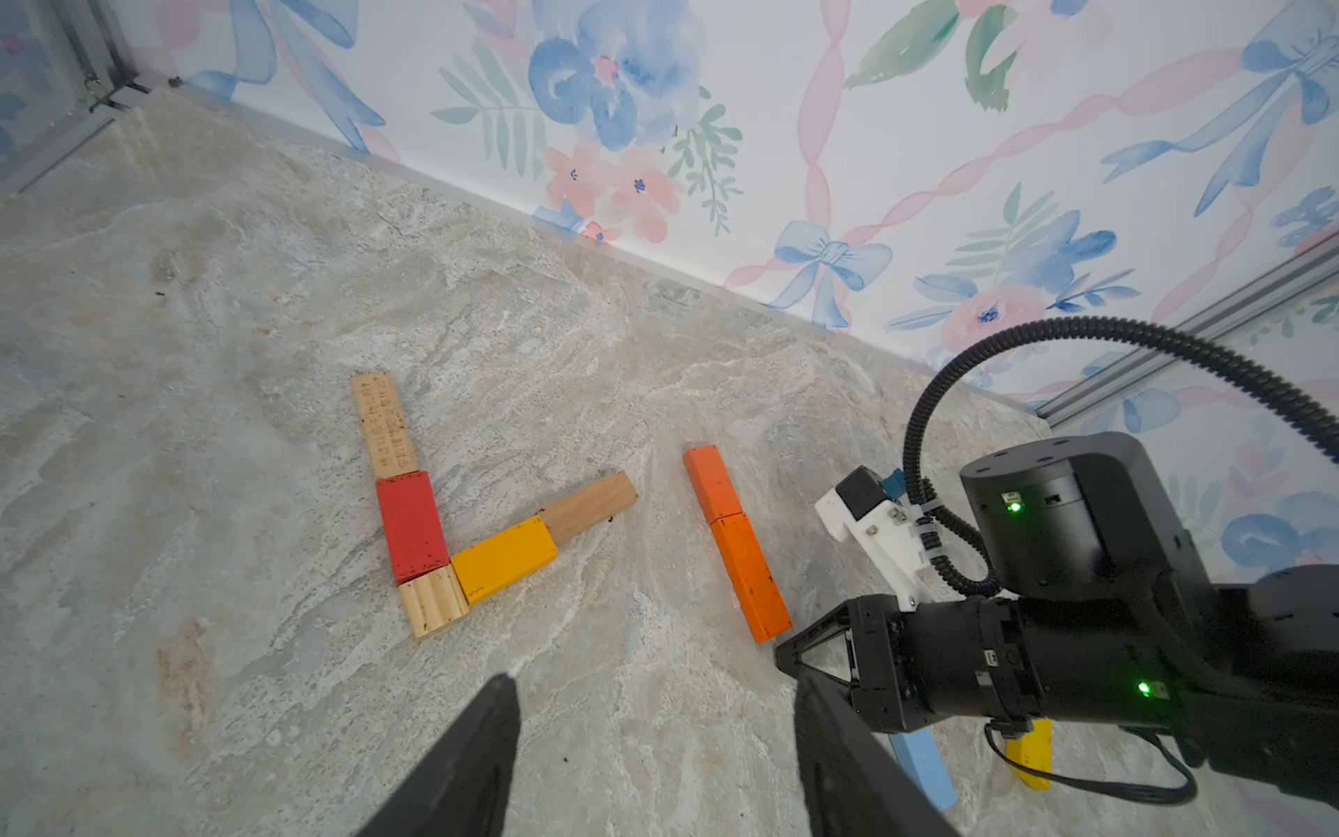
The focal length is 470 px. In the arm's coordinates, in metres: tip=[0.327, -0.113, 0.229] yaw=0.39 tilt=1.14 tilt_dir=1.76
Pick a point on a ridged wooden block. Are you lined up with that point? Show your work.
Ridged wooden block: pixel (434, 597)
Going straight down, the gripper lands at: (503, 752)
Gap right in the image ~ -0.054 m
Gap up in the image ~ 0.069 m
Image right, in the arm's axes = (cos(yaw), sin(yaw)) = (cos(0.39), sin(0.39)) = (0.925, 0.380)
Image up, in the arm's axes = (-sin(yaw), cos(yaw)) = (-0.380, 0.925)
Move = gap right * image right + gap up * image up = -0.054 * (0.925, 0.380) + 0.069 * (-0.380, 0.925) = (-0.076, 0.043) m
Goal = tip + move = (0.327, -0.113) + (-0.076, 0.043) = (0.251, -0.070) m
Distance to move = sqrt((-0.076)**2 + 0.043**2) = 0.087 m
Lined up (within 0.02 m)? 0.087 >= 0.02, so no
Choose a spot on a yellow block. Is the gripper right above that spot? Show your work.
Yellow block: pixel (518, 550)
Going straight down, the gripper lands at: (503, 752)
Gap right in the image ~ -0.013 m (as if seen from straight overhead; perspective puts the point's pixel right of the landing spot)
Gap up in the image ~ 0.100 m
Image right, in the arm's axes = (cos(yaw), sin(yaw)) = (cos(0.39), sin(0.39)) = (0.925, 0.380)
Image up, in the arm's axes = (-sin(yaw), cos(yaw)) = (-0.380, 0.925)
Move = gap right * image right + gap up * image up = -0.013 * (0.925, 0.380) + 0.100 * (-0.380, 0.925) = (-0.050, 0.088) m
Goal = tip + move = (0.327, -0.113) + (-0.050, 0.088) = (0.277, -0.025) m
Distance to move = sqrt((-0.050)**2 + 0.088**2) = 0.101 m
Lined up (within 0.02 m)? 0.101 >= 0.02, so no
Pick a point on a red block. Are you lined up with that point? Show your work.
Red block: pixel (415, 538)
Going straight down, the gripper lands at: (503, 752)
Gap right in the image ~ -0.072 m
Gap up in the image ~ 0.099 m
Image right, in the arm's axes = (cos(yaw), sin(yaw)) = (cos(0.39), sin(0.39)) = (0.925, 0.380)
Image up, in the arm's axes = (-sin(yaw), cos(yaw)) = (-0.380, 0.925)
Move = gap right * image right + gap up * image up = -0.072 * (0.925, 0.380) + 0.099 * (-0.380, 0.925) = (-0.104, 0.064) m
Goal = tip + move = (0.327, -0.113) + (-0.104, 0.064) = (0.223, -0.049) m
Distance to move = sqrt((-0.104)**2 + 0.064**2) = 0.122 m
Lined up (within 0.02 m)? 0.122 >= 0.02, so no
